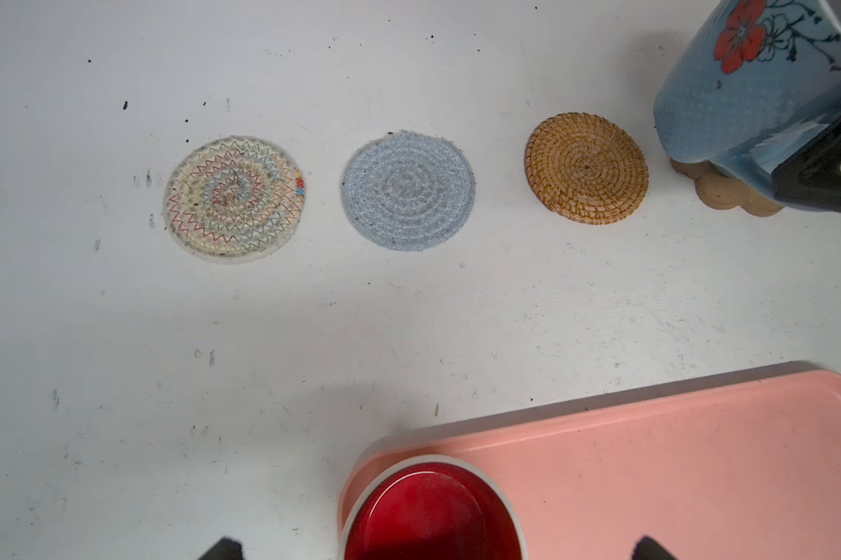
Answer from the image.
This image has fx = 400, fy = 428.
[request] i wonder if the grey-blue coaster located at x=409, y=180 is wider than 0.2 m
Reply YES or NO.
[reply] NO
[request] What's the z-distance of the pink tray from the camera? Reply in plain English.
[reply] Along the camera's viewing axis, the pink tray is 0.278 m out.
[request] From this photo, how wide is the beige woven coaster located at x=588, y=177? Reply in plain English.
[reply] The real-world width of the beige woven coaster located at x=588, y=177 is close to 0.109 m.
